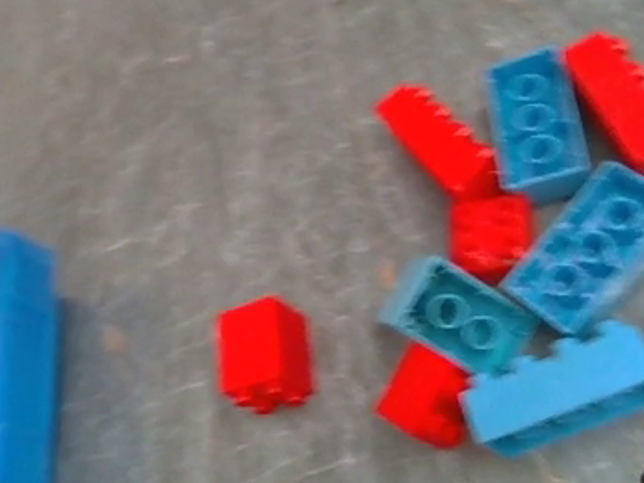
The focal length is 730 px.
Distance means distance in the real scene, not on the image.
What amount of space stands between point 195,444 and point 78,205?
20.0 cm

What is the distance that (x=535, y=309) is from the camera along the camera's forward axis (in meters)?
0.278

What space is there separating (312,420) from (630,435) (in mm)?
130

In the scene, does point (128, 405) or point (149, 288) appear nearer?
point (128, 405)

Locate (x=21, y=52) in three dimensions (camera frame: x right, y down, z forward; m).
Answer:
(-0.257, -0.161, 0.601)

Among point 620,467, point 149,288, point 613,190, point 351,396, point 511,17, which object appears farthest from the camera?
point 149,288

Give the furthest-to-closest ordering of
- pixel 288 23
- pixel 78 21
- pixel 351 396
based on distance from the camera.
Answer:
pixel 78 21 > pixel 288 23 > pixel 351 396

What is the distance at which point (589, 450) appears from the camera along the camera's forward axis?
27.1cm

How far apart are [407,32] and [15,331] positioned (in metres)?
0.264

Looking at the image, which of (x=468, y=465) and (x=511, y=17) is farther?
(x=511, y=17)

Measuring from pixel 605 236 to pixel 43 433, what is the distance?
0.285 metres

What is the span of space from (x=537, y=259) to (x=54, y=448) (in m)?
0.277

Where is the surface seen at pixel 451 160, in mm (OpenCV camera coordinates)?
(56, -35, 318)

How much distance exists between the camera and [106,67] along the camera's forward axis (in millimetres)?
527

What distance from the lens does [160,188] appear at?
1.451 ft

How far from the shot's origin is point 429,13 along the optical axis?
0.392 meters

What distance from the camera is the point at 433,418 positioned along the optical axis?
27.5cm

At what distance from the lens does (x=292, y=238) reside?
0.376 meters

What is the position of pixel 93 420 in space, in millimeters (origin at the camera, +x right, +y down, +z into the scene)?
(-124, 97, 393)

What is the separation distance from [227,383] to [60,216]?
224 mm

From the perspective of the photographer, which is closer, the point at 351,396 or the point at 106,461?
the point at 351,396

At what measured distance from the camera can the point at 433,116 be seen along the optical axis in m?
0.330

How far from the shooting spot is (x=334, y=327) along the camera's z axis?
1.125ft
